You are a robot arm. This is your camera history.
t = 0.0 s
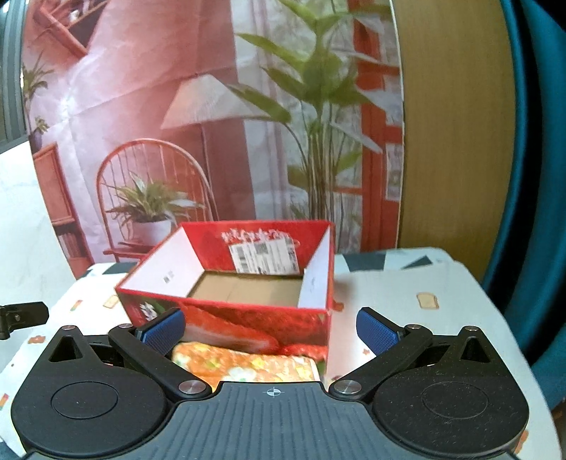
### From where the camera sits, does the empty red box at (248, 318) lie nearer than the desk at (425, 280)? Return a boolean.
true

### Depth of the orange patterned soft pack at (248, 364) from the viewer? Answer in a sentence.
Along the camera's viewing axis, the orange patterned soft pack at (248, 364) is 27.7 cm out.

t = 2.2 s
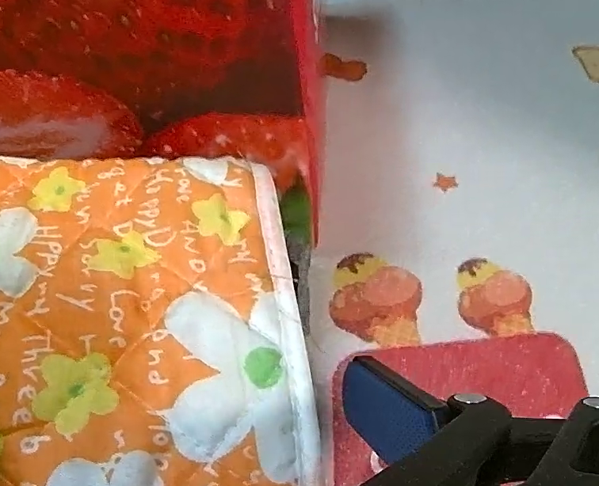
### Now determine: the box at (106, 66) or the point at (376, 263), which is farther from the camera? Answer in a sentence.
Depth comparison of the box at (106, 66) and the point at (376, 263): the farther is the point at (376, 263).

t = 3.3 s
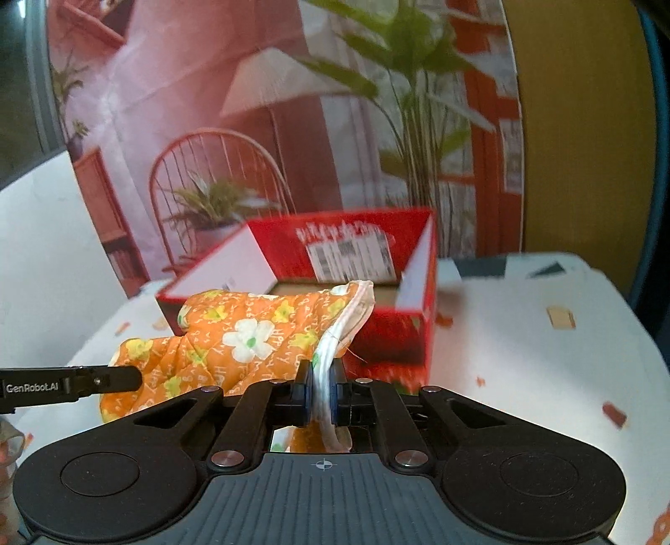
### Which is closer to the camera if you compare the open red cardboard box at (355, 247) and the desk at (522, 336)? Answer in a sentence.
Between the desk at (522, 336) and the open red cardboard box at (355, 247), the nearer to the camera turns out to be the desk.

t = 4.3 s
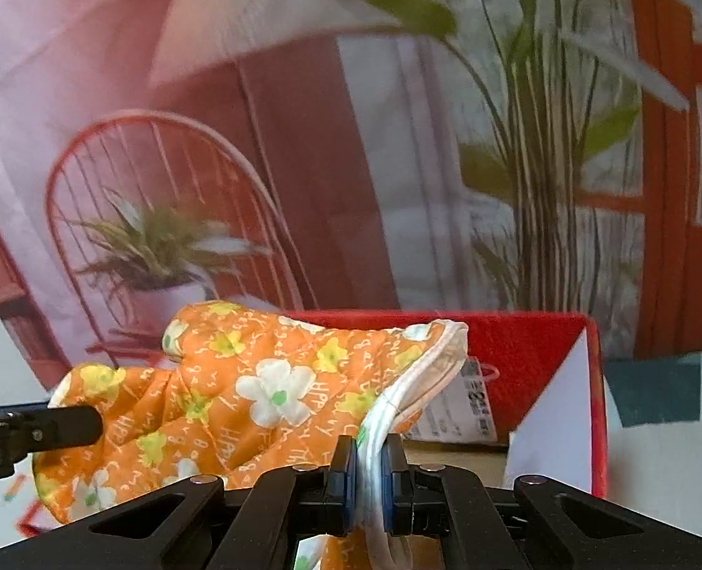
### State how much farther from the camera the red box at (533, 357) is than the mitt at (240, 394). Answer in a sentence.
The difference in camera distance, the red box at (533, 357) minus the mitt at (240, 394), is 8.2 cm.

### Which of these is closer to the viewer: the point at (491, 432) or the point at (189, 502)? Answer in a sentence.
Looking at the point at (491, 432) and the point at (189, 502), what sits nearer the lens is the point at (189, 502).

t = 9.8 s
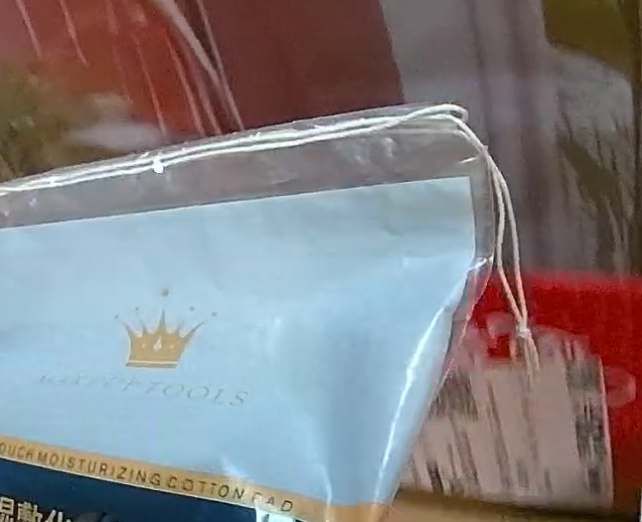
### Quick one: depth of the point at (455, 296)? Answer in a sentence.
The camera is separated from the point at (455, 296) by 13.7 cm.

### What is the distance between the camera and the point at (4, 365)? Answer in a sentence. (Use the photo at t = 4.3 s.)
As far as I can tell, the point at (4, 365) is 92.6 cm from the camera.

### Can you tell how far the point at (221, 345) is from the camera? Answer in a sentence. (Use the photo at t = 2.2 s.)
From where the picture was taken, the point at (221, 345) is about 14.2 cm away.

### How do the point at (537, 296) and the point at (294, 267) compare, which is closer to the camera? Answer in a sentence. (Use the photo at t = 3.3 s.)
For the point at (537, 296) versus the point at (294, 267), closer to the camera is the point at (537, 296).

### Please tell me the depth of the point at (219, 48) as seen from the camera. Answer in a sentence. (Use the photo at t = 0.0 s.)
In camera coordinates, the point at (219, 48) has a depth of 48.8 cm.

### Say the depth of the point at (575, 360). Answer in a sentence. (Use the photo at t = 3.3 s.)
The point at (575, 360) appears at a camera distance of 26.9 cm.

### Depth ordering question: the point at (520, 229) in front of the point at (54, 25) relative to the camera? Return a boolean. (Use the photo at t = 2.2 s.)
false

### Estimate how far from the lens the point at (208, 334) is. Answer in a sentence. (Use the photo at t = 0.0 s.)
The camera is separated from the point at (208, 334) by 32.5 cm.

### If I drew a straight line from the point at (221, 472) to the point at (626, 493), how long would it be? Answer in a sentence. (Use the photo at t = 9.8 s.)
The segment joining the point at (221, 472) and the point at (626, 493) has a length of 21.5 cm.

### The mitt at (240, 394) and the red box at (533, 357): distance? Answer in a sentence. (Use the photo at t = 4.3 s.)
The straight-line distance between the mitt at (240, 394) and the red box at (533, 357) is 18.1 cm.

